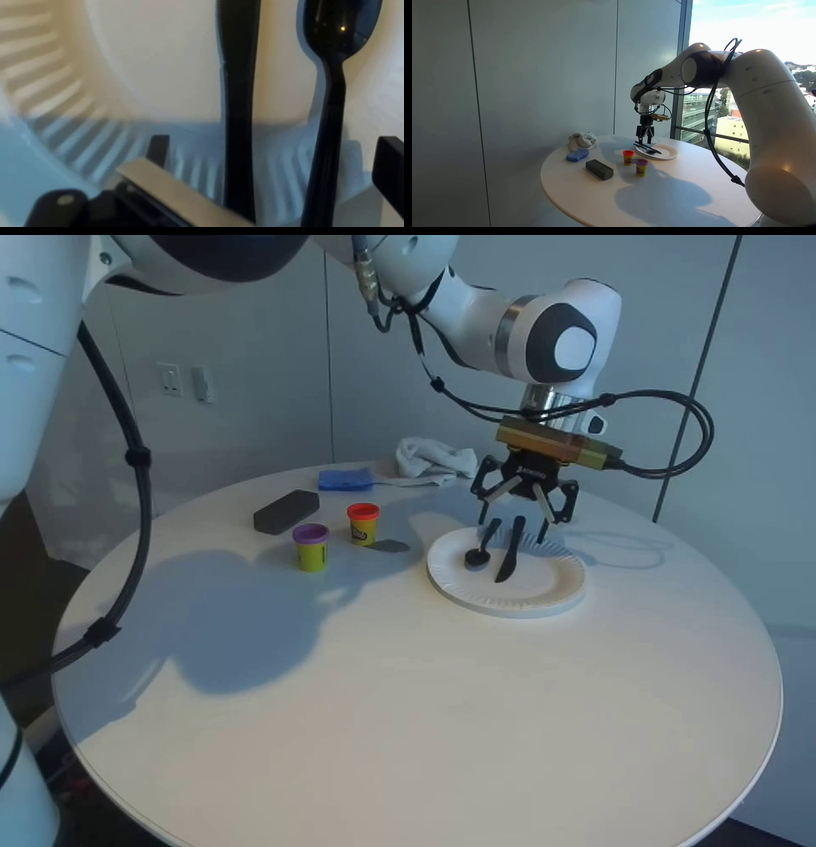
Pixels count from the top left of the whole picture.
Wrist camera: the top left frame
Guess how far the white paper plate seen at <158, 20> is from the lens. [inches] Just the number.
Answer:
6.4
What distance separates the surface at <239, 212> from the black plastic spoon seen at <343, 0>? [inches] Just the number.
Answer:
4.1
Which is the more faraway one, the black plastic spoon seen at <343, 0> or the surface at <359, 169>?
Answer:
surface at <359, 169>
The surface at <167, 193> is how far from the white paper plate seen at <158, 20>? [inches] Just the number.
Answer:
3.4
